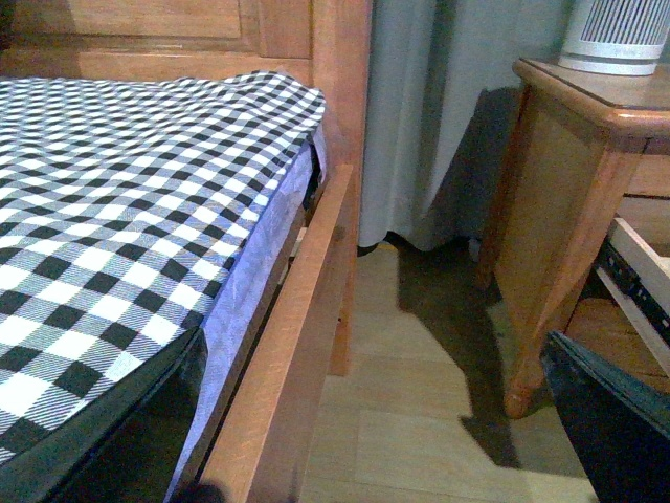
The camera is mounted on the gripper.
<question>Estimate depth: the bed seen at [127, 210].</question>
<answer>7.8 inches.</answer>
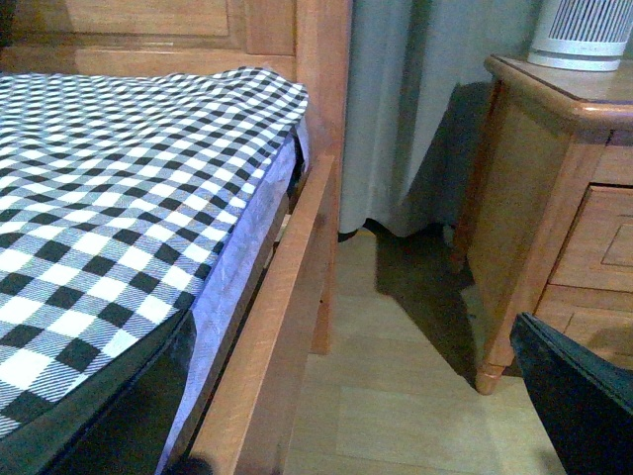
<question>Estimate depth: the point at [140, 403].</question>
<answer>3.1 inches.</answer>
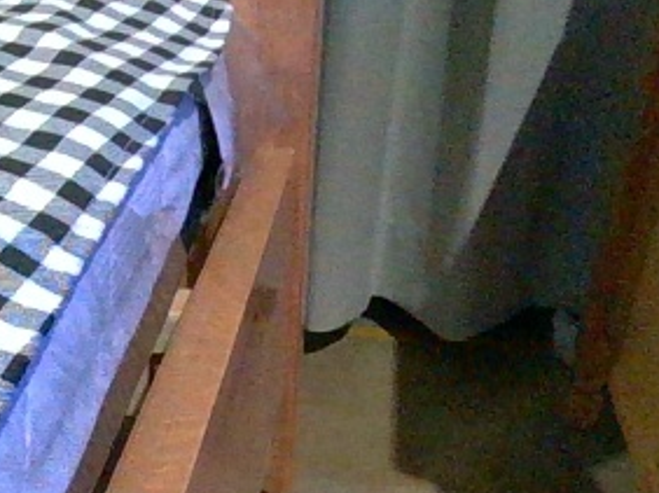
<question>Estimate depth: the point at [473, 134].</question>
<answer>36.0 inches.</answer>
